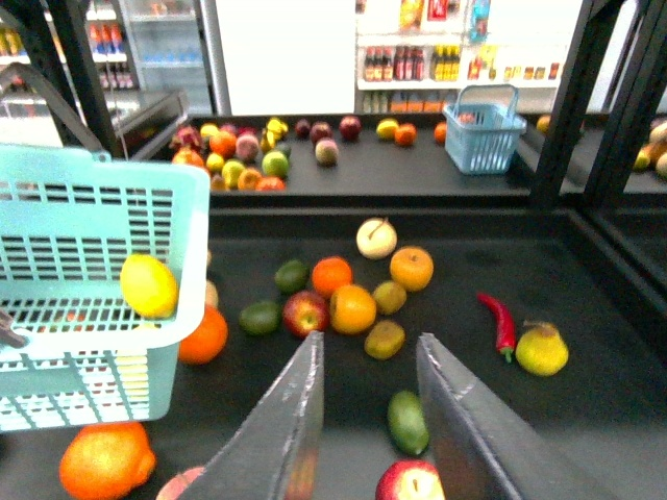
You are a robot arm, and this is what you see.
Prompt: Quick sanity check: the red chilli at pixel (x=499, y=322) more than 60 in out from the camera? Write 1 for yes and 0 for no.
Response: 0

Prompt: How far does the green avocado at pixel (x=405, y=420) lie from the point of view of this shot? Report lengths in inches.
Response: Roughly 22 in

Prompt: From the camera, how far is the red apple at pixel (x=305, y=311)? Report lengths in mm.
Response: Roughly 716 mm

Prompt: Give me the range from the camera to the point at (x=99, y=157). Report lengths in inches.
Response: Roughly 21 in

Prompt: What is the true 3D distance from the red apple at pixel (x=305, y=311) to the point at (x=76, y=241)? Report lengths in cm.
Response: Roughly 36 cm

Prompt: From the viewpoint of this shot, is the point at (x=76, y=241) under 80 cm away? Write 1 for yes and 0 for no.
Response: 1

